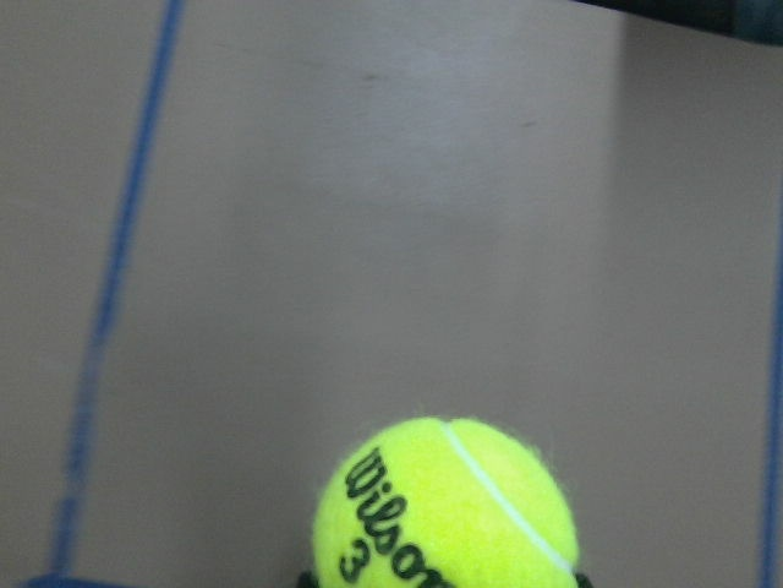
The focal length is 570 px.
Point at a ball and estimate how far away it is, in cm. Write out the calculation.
Pixel: (438, 502)
Opposite edges: (319, 502), (565, 502)
Apparent size = 565 - 319 = 246 px
True size ~ 7.2 cm
Depth = focal length * true size / apparent size = 570 * 7.2 / 246 = 16.7 cm
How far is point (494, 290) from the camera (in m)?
0.34
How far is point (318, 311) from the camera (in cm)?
32.5
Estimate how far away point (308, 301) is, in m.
0.33
